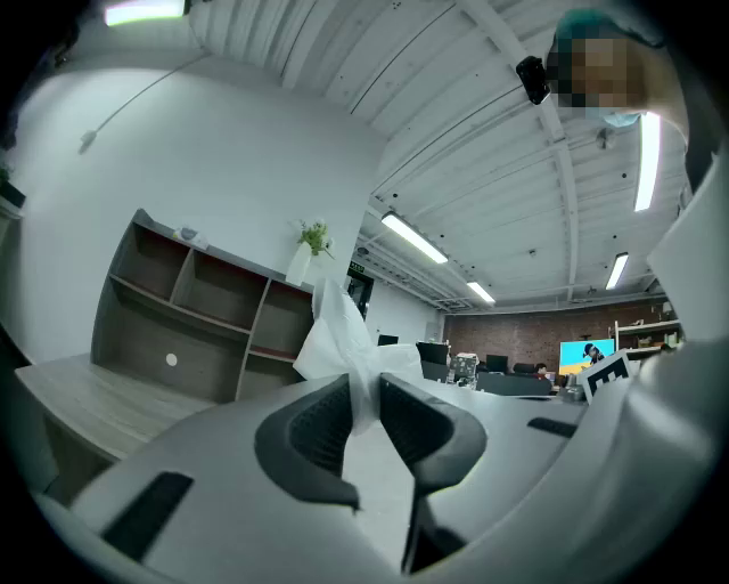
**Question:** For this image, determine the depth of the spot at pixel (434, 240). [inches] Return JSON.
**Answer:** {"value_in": 101.3}

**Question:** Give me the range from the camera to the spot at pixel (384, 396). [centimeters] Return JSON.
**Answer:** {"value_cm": 9.8}

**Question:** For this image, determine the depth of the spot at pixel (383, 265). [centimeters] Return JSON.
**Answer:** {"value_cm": 390.5}

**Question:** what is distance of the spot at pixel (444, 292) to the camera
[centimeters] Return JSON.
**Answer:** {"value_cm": 416.6}

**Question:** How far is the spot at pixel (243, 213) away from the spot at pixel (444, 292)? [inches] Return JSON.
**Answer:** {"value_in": 172.6}

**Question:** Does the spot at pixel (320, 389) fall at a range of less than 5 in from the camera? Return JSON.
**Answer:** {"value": true}

